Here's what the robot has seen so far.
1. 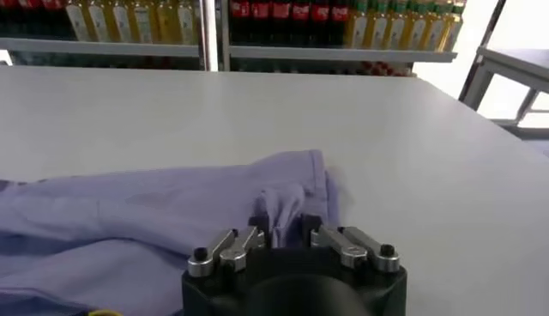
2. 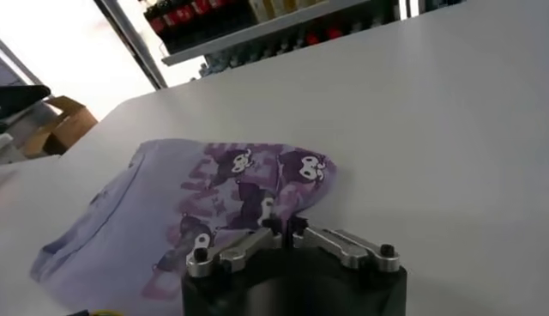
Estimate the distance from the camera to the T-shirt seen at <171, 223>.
27.1 cm
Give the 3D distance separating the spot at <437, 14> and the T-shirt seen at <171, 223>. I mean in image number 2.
43.2 cm
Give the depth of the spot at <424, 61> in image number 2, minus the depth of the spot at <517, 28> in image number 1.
-133.2 cm
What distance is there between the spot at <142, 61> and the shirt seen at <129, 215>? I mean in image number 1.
120.5 cm
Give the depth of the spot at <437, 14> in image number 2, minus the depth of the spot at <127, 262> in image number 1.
19.0 cm
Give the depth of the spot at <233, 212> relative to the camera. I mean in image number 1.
25.6 cm
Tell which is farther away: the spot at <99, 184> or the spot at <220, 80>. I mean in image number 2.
The spot at <220, 80>
